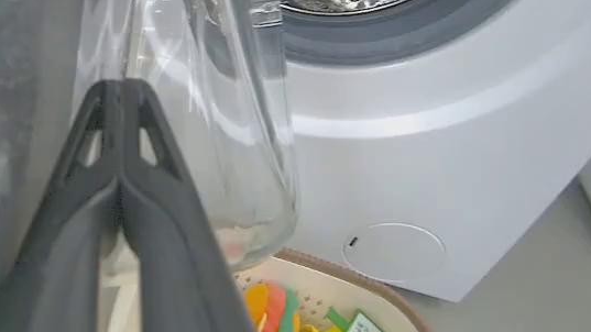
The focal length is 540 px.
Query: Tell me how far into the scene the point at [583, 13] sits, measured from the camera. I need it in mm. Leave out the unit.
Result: 542
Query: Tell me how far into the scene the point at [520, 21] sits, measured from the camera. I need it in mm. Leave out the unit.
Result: 549
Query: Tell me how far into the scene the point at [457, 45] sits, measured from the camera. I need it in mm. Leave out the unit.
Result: 568
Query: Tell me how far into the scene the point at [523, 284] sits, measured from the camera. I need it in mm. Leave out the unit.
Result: 923
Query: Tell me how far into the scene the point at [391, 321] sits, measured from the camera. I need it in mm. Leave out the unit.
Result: 622
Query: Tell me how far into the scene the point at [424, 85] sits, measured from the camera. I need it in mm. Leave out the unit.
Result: 597
